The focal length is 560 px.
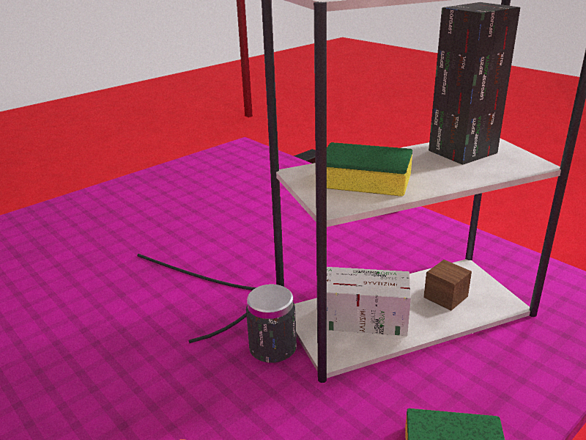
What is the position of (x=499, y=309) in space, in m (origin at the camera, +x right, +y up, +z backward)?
(0.322, -0.140, -0.866)

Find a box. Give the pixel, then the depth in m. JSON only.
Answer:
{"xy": [472, 79], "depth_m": 0.716}

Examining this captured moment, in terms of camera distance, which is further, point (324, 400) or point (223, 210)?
point (223, 210)

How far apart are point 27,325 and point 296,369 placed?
43.8 cm

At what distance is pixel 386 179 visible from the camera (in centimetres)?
68.6

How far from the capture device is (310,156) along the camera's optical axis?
2744mm

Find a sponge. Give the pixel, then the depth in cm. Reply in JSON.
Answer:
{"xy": [368, 169], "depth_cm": 68.6}

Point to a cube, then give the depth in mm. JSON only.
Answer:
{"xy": [447, 284], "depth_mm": 853}

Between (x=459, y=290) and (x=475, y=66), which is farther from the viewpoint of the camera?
(x=459, y=290)

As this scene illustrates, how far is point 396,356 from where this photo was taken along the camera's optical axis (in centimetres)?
79.4

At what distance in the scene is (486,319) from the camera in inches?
33.36

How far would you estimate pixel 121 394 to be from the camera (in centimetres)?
74.6

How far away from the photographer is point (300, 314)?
0.87 m

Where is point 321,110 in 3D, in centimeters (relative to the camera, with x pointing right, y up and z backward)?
(3.0, 11.3, -57.3)

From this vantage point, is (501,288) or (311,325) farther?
(501,288)

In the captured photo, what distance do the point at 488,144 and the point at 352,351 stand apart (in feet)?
1.15

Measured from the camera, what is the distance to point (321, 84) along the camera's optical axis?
0.56 m

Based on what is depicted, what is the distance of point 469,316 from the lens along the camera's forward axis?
33.65 inches

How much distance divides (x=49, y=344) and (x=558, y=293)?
0.81 metres

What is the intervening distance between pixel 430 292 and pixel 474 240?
15.4cm
